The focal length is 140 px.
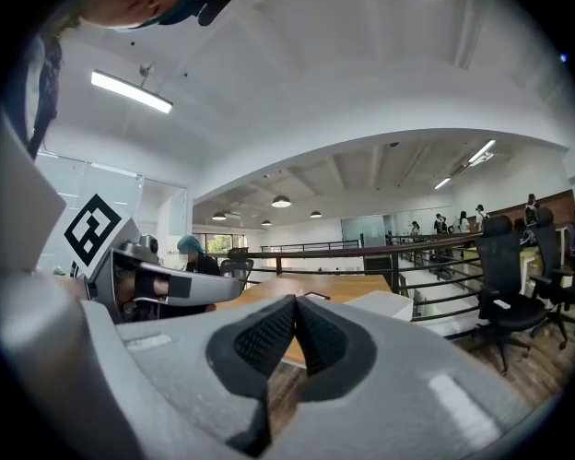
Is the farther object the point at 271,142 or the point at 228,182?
the point at 228,182

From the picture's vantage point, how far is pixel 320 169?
4041 millimetres

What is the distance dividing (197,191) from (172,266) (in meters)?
1.719

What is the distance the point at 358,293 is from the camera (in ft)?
2.494

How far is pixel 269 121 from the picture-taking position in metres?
1.887

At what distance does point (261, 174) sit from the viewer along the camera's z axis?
2050 millimetres

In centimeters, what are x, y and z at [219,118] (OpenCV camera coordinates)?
(-119.3, -192.6, 189.7)

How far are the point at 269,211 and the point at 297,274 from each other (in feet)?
16.911

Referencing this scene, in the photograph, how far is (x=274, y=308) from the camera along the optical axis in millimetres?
80

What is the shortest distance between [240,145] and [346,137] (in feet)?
5.852

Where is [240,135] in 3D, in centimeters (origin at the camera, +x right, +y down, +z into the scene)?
(-85.2, -170.7, 216.2)

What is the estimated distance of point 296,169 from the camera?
3.955 metres

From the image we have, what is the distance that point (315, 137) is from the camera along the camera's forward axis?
1533 millimetres

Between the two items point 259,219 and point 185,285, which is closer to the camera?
point 185,285

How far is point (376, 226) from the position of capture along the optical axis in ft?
16.821

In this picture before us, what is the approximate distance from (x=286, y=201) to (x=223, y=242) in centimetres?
418.9

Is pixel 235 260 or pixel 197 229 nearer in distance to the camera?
pixel 235 260

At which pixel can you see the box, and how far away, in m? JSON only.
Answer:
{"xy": [382, 303], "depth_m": 0.455}
